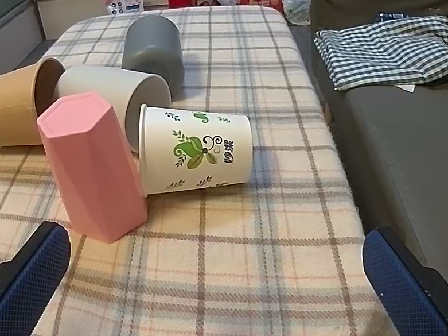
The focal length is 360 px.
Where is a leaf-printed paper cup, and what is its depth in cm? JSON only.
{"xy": [198, 150], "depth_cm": 24.5}
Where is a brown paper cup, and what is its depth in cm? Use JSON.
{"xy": [12, 112], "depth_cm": 28.5}
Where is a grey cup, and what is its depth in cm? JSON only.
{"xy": [154, 49], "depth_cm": 35.4}
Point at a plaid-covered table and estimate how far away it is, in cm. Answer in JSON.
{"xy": [218, 290], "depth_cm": 20.8}
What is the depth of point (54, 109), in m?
0.22
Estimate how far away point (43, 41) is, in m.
1.94
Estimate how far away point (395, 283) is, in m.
0.08
